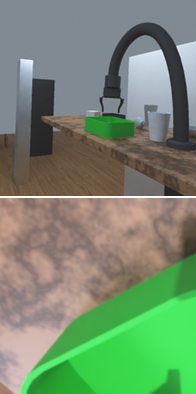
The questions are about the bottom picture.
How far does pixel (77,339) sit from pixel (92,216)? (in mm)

69 millimetres

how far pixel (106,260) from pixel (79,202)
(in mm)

33 millimetres

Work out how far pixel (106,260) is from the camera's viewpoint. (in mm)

208 millimetres

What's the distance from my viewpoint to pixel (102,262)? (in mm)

209 millimetres

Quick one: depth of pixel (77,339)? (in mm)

183 millimetres

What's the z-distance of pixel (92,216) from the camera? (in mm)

200 millimetres

